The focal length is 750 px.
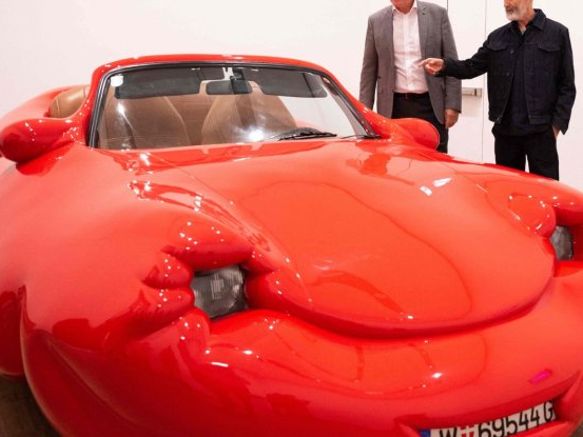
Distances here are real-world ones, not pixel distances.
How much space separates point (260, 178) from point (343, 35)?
570 cm

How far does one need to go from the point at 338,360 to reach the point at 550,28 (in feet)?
9.66

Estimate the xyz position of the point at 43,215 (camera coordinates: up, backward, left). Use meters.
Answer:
(0.01, -1.89, 0.63)

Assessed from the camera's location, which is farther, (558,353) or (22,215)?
(22,215)

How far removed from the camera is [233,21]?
22.8 ft

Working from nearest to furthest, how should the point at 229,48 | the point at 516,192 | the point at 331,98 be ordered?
the point at 516,192
the point at 331,98
the point at 229,48

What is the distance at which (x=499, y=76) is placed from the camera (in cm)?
404

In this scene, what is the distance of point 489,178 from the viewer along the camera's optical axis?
7.27 feet

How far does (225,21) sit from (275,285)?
5708mm

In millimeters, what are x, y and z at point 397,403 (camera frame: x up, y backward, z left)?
(-357, -1439, -205)

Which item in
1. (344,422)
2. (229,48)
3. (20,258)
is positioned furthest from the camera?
(229,48)

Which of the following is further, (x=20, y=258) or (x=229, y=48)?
(x=229, y=48)

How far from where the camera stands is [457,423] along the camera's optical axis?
148 cm

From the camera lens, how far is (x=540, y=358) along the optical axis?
5.21 feet

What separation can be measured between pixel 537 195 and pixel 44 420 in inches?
62.6

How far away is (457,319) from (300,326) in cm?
34

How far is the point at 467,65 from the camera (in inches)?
163

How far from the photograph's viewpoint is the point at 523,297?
1705mm

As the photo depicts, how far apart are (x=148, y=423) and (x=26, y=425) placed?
956 millimetres

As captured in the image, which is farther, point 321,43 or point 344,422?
point 321,43

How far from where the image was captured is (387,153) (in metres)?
2.44

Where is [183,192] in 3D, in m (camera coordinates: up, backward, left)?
(0.07, -1.85, 0.27)

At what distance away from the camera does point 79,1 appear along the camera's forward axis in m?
6.35
